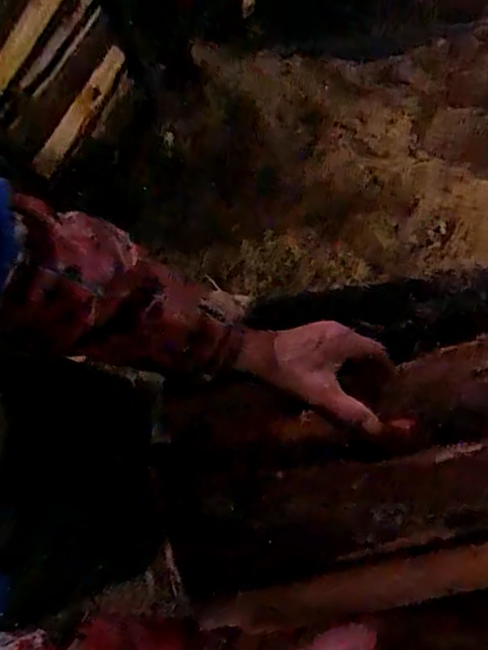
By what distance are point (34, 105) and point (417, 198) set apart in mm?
955

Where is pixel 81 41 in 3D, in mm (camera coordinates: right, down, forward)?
(-317, -554, 1119)

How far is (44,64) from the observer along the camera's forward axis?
114.2cm

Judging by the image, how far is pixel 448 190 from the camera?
1468mm

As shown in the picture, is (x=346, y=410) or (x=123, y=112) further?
(x=123, y=112)

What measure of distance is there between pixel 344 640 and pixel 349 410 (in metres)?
0.189

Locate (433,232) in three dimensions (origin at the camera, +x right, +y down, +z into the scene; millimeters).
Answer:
(498, -240, 1380)

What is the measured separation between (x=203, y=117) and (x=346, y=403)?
942 millimetres

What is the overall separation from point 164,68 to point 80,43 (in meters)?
0.166

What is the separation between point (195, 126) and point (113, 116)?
17.9 cm

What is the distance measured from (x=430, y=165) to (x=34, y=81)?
96.2cm

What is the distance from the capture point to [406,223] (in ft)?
4.685

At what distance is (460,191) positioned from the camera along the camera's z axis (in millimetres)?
1456

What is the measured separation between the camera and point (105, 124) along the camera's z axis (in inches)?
49.05

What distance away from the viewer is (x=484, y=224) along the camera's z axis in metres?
1.447

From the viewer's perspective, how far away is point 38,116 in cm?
122.1

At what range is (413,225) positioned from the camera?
1476 mm

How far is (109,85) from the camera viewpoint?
118.8 cm

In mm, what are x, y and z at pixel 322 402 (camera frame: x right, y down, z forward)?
(69, 67, 454)
